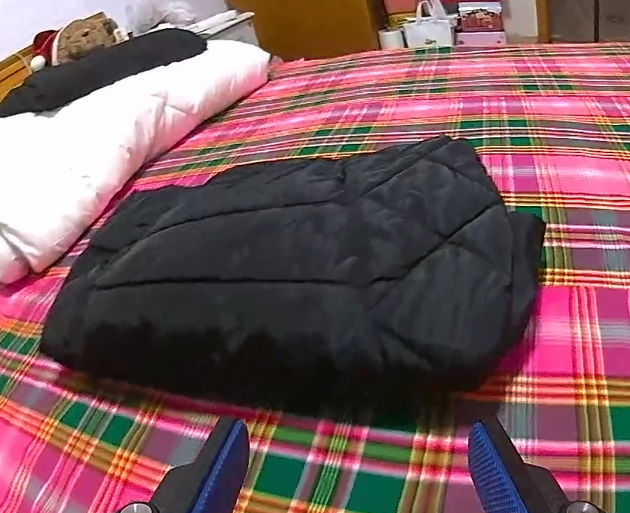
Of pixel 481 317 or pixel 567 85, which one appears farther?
pixel 567 85

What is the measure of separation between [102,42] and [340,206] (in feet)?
4.41

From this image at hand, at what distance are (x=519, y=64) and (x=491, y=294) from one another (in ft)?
2.83

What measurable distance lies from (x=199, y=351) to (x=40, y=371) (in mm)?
324

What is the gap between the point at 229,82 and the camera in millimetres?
1100

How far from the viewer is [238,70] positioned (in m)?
1.13

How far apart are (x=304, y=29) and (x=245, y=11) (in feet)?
1.23

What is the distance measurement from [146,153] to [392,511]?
891 mm

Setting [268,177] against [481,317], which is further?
[268,177]

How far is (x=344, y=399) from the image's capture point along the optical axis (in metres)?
0.36

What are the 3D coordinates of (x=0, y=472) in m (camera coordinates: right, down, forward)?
(-0.381, 0.233, 0.380)

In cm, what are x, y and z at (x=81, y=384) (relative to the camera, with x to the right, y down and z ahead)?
(-28.2, 14.3, 46.3)

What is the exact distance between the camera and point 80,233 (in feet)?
2.55

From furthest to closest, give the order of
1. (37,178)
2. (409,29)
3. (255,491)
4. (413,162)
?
(409,29)
(37,178)
(413,162)
(255,491)

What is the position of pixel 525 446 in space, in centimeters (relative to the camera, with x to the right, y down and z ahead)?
(15.4, 13.7, 27.7)

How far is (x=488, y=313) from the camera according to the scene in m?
0.30

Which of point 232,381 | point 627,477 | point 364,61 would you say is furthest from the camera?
point 364,61

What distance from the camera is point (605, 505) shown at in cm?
21.9

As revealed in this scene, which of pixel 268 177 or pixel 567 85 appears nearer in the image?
pixel 268 177

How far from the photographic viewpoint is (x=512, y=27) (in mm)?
2301

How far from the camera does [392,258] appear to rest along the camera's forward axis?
0.34m

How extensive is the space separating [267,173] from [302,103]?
2.017ft

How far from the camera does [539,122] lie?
656mm
